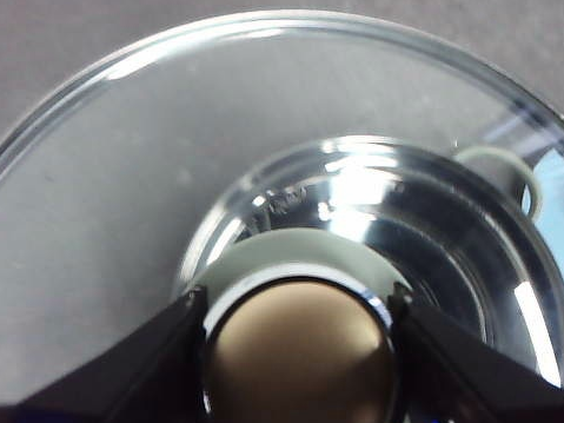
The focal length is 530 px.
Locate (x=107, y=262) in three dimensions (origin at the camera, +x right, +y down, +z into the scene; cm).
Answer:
(-16.0, 4.6, 50.0)

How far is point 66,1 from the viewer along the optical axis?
0.602 m

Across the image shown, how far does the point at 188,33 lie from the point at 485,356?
0.441ft

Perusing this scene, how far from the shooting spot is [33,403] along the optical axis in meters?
0.082

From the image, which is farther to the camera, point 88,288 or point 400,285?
point 88,288

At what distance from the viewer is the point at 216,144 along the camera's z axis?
0.533 m

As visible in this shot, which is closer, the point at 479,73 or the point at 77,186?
the point at 479,73

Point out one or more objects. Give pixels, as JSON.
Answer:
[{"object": "glass lid", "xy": [67, 217]}]

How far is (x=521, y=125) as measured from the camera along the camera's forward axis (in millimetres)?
169

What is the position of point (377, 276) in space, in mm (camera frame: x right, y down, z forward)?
(21, 14, 117)

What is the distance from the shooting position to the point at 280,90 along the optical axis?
0.543 metres

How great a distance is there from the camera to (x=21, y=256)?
0.499 m

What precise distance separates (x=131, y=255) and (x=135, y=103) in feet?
0.481

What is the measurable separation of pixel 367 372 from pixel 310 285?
0.063 ft

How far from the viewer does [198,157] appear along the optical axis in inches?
20.85

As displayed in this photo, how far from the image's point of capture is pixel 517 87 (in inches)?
6.59

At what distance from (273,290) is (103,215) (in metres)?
0.443

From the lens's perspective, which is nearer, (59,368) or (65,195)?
(59,368)
